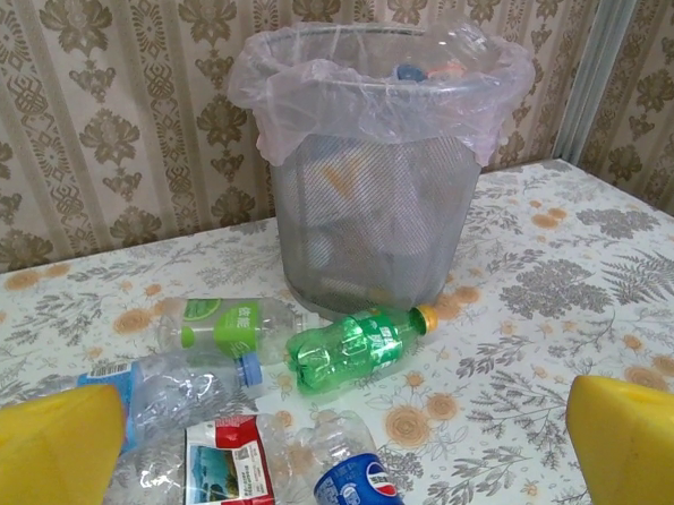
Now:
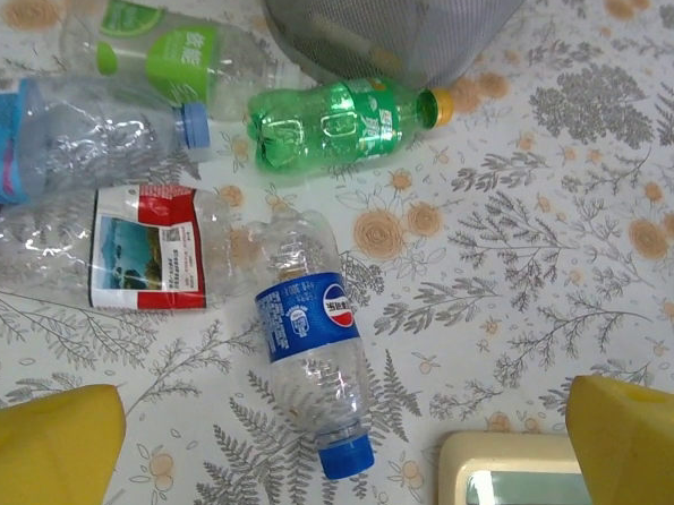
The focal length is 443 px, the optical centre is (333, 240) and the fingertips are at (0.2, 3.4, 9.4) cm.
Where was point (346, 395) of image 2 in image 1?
out of view
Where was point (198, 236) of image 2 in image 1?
[262, 449]
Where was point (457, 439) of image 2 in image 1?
out of view
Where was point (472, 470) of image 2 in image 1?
out of view
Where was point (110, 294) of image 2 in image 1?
out of view
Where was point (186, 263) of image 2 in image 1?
[255, 474]
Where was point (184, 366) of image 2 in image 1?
out of view
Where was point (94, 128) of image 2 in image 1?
[178, 387]
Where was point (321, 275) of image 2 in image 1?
[362, 456]
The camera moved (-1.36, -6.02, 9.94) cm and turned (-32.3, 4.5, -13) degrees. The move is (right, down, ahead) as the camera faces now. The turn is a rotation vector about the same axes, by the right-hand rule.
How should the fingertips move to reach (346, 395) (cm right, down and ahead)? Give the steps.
Match in image 1: out of view, so can't triangulate
Depth ≈ 24.4 cm
Right of the camera = (x − centre x) × depth / focal length = (346 − 333) × 24.4 / 443 = 0.7 cm
Down from the camera = (y − centre y) × depth / focal length = (395 − 240) × 24.4 / 443 = 8.5 cm
Offset = (right, down, depth) − fingertips = (0.7, 8.5, 24.4) − (0.2, 3.4, 9.4) = (0.5, 5.1, 15.0) cm
Between the fingers? no
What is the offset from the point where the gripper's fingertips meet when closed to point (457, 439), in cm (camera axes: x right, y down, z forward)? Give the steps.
Match in image 1: out of view, so can't triangulate
Depth ≈ 28.4 cm
Right of the camera ≈ 8.0 cm
Down from the camera ≈ 12.9 cm
Offset = (right, down, depth) − fingertips = (8.0, 12.9, 28.4) − (0.2, 3.4, 9.4) = (7.8, 9.5, 19.0) cm
Between the fingers? no
